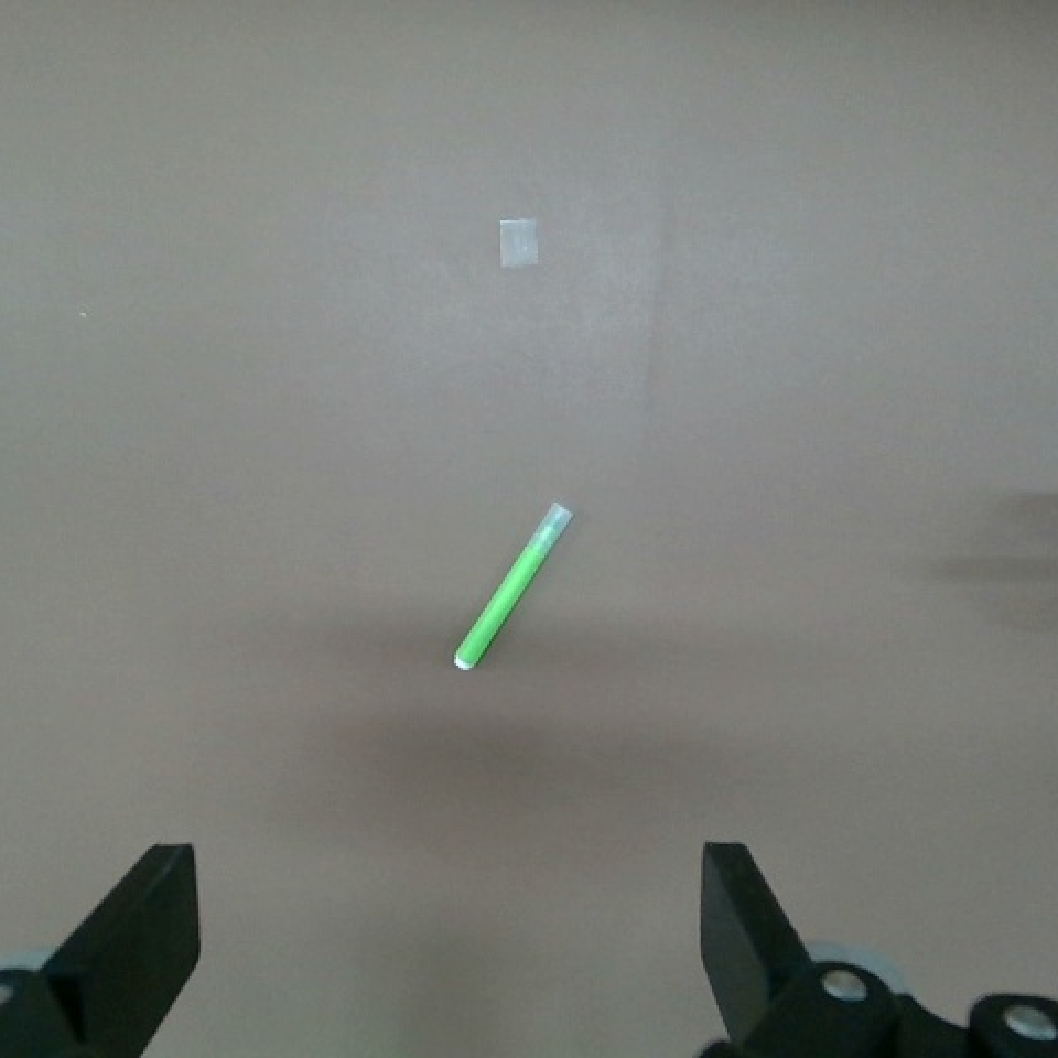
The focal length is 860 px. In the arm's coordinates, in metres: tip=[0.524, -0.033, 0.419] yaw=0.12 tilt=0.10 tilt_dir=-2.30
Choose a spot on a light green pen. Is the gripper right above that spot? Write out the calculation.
Light green pen: at (558, 516)
Where the gripper would land: (536, 535)
Offset right in the image ≈ 0.015 m
Offset up in the image ≈ 0.012 m
Image right, in the arm's axes = (cos(yaw), sin(yaw)) = (cos(0.12), sin(0.12)) = (0.993, 0.120)
Image up, in the arm's axes = (-sin(yaw), cos(yaw)) = (-0.120, 0.993)
Move = offset right * image right + offset up * image up = 0.015 * (0.993, 0.120) + 0.012 * (-0.120, 0.993) = (0.013, 0.014) m
Goal = tip + move = (0.524, -0.033) + (0.013, 0.014) = (0.537, -0.019) m
Length of the move = sqrt(0.013^2 + 0.014^2) = 0.019 m
Lined up (within 0.02 m)? 0.019 < 0.02, so yes
